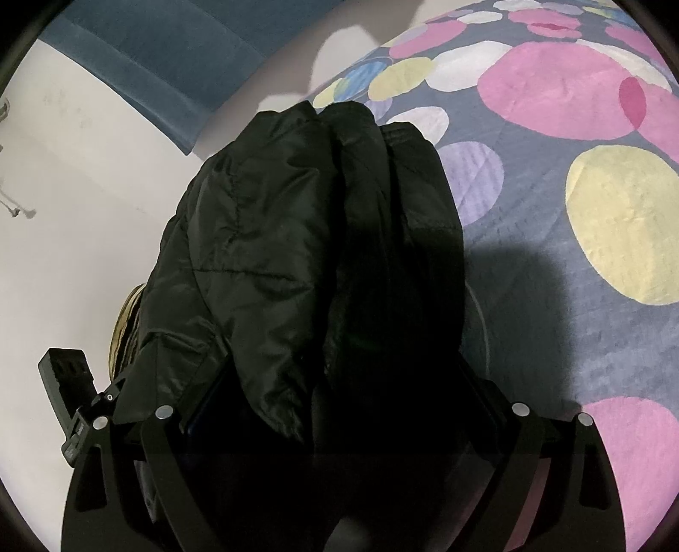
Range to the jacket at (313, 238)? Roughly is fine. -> 4 inches
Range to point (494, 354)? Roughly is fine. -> 4 inches
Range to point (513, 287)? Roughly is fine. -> 4 inches
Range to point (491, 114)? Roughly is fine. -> 6 inches
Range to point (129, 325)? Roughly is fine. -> 22 inches
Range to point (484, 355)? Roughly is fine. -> 4 inches
